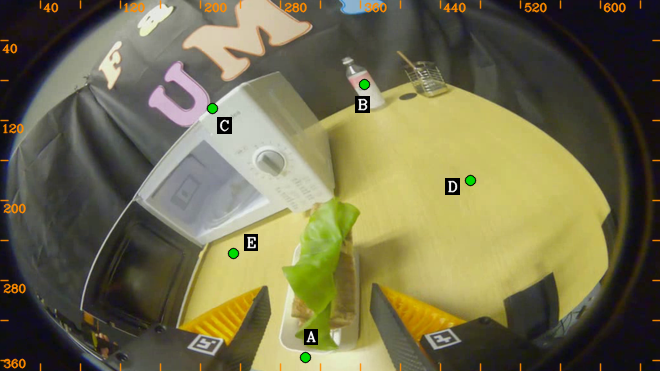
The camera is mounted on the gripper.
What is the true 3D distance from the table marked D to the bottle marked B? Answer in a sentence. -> The table marked D and the bottle marked B are 38.8 centimetres apart.
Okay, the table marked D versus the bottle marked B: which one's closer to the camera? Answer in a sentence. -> Comparing the table marked D and the bottle marked B, the smaller distance from the camera belongs to the table.
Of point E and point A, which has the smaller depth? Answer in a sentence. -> Checking point E against point A, the one with less depth is point A.
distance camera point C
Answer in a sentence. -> The range from the camera to point C is 22.1 centimetres.
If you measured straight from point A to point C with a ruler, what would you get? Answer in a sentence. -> In the real scene, point A and point C are separated by 37.0 centimetres, point to point.
